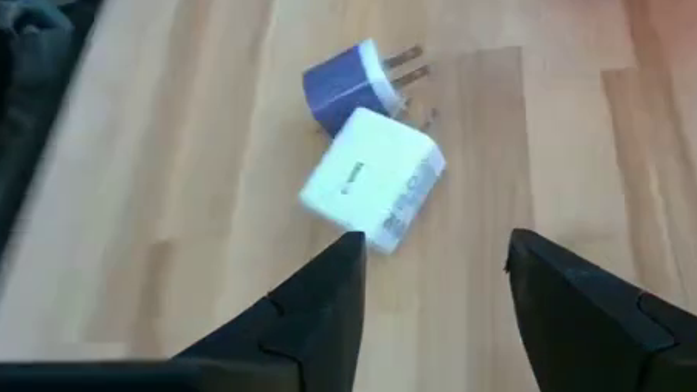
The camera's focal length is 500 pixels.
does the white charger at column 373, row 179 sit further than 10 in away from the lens no
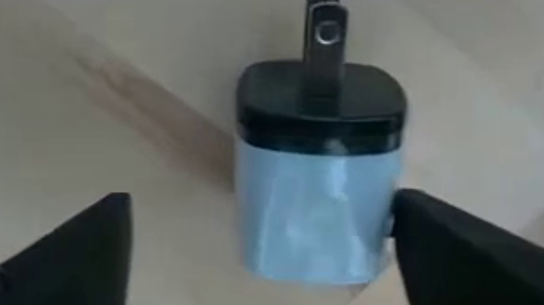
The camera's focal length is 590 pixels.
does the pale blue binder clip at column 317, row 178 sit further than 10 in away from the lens no
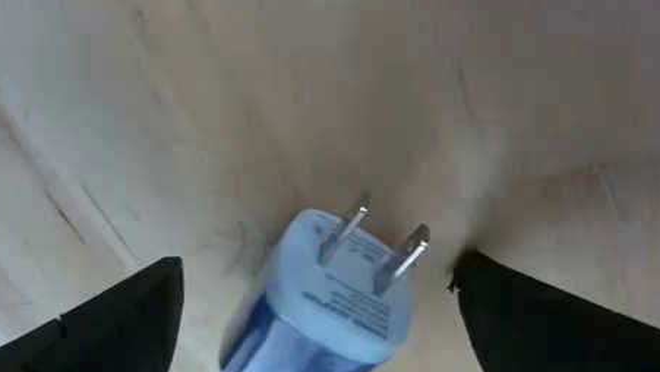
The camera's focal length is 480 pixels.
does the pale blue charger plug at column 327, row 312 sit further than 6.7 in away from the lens no
